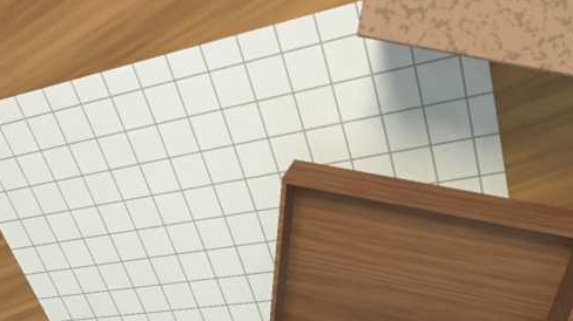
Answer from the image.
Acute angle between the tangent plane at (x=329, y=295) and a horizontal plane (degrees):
0 degrees
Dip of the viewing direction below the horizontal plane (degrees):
63 degrees
